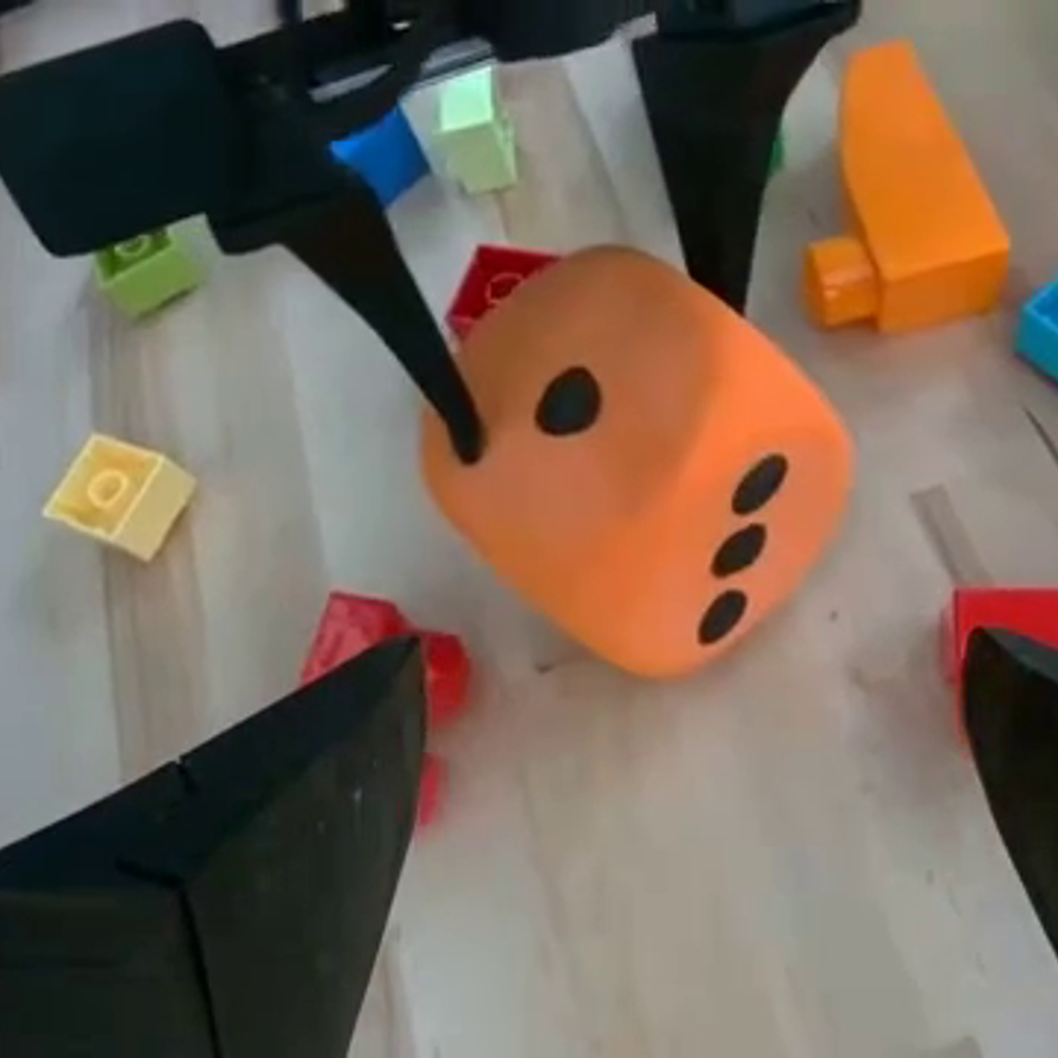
1. Do you know how wide the orange die seen at 648,501 is?
A. 18.1 cm
B. 10.1 cm
C. 32.5 cm
B. 10.1 cm
2. Depth-wise, which is further back, the green block seen at 145,265 or the orange block seen at 909,274?
A. the orange block
B. the green block
B. the green block
3. Is it the orange die seen at 648,501 or the yellow block seen at 119,501 that's closer to the camera?
A. the yellow block
B. the orange die
B. the orange die
4. I need the width of the yellow block seen at 119,501.
A. 5.8 cm
B. 3.8 cm
B. 3.8 cm
